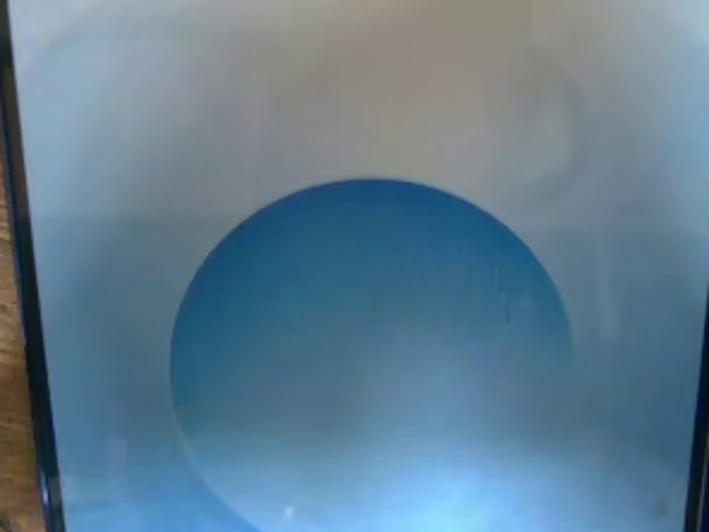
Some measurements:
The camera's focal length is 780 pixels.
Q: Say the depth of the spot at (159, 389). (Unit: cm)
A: Close to 8.4 cm.
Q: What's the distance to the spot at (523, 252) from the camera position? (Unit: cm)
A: About 7.9 cm.
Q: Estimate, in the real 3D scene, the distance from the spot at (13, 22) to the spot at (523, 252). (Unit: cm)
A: Close to 5.5 cm.
